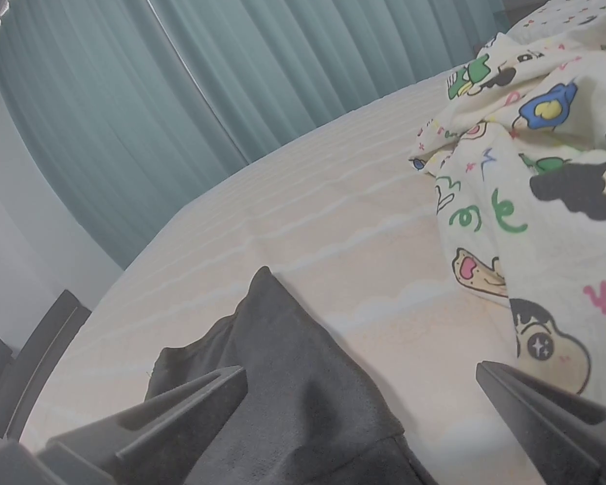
I need to know: is the point at <468, 326> nearer the camera than the point at <275, 113> is? Answer: Yes.
Am I right that the point at <303, 147> is closer to the camera than the point at <460, 435>, or not? Answer: No.
the point at <155, 271> vs the point at <164, 119>, which is further away Answer: point at <164, 119>
Tell me how far into the scene the point at <378, 28> sits, measured from the camera. Give it in cm. Answer: 93.7
